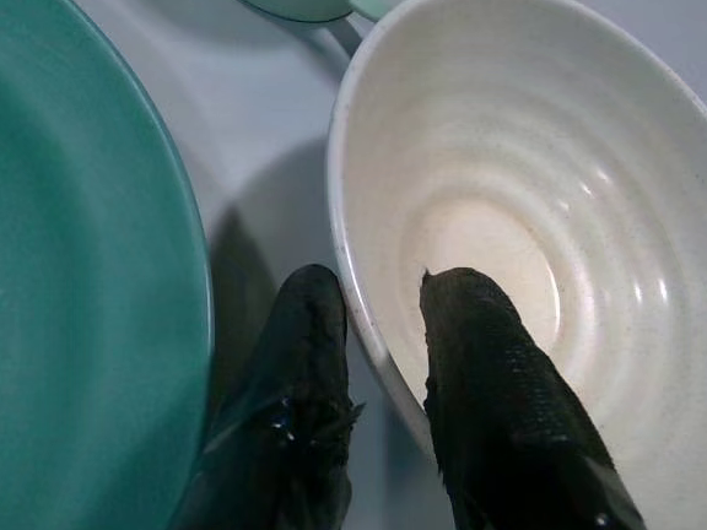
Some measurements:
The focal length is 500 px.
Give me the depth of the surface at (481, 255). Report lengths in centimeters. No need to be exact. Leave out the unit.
17
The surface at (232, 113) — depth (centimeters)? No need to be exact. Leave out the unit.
15
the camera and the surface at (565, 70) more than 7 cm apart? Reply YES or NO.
YES
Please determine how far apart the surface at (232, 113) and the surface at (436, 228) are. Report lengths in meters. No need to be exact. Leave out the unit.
0.07
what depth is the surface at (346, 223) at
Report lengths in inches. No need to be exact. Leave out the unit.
4
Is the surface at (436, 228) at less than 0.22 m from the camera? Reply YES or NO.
YES
